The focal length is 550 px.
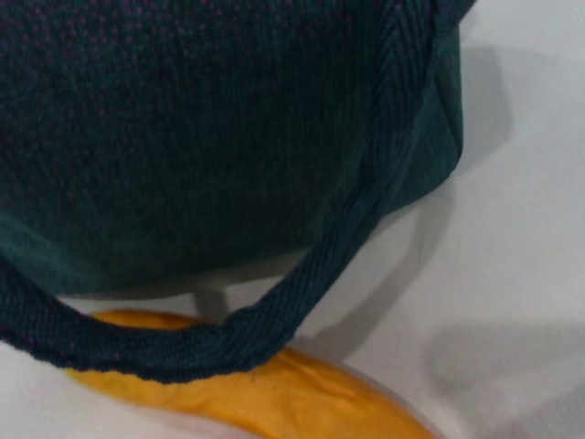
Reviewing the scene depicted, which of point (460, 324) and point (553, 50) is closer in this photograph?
point (460, 324)

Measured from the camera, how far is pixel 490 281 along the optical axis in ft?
0.78

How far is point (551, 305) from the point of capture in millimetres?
231

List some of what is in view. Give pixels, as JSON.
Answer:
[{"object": "banana", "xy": [274, 393]}, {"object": "bag", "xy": [183, 119]}]

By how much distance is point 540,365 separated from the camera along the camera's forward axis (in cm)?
22.1

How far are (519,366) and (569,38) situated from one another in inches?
6.77

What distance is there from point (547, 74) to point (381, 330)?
0.15 m

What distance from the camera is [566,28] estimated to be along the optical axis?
289 millimetres

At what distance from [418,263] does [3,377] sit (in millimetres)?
195

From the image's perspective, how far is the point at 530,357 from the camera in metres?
0.22

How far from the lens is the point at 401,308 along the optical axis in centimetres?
23.7

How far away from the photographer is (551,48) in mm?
285

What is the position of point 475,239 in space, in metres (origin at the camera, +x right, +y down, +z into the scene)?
(0.079, 0.008, 0.248)

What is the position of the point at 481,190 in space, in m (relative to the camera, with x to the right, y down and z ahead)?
(0.085, -0.014, 0.258)

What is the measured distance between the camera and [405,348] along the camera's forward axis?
0.23 metres

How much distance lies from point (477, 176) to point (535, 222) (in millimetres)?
33
